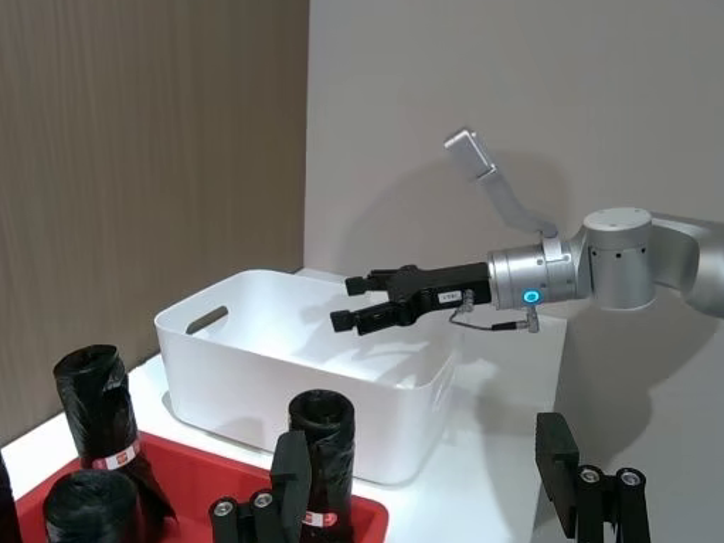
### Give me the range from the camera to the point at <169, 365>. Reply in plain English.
The point at <169, 365> is at a depth of 57 centimetres.

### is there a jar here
No

